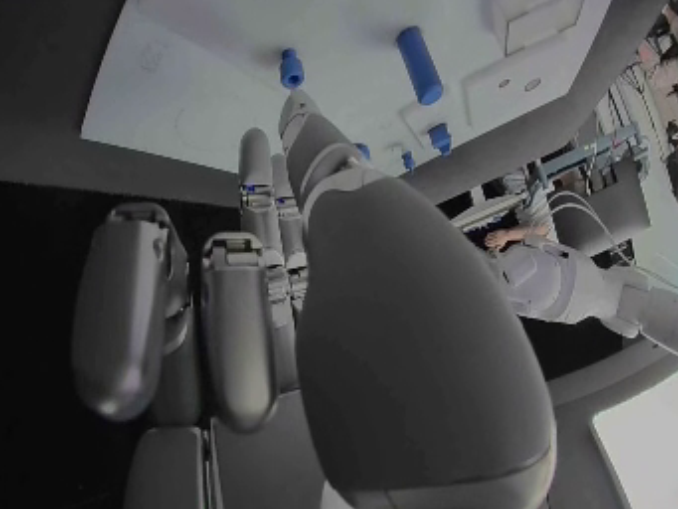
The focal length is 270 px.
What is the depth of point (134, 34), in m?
0.094
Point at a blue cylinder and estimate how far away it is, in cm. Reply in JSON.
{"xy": [422, 68], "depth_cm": 13.6}
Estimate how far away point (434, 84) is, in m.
0.135
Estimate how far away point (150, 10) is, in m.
0.089
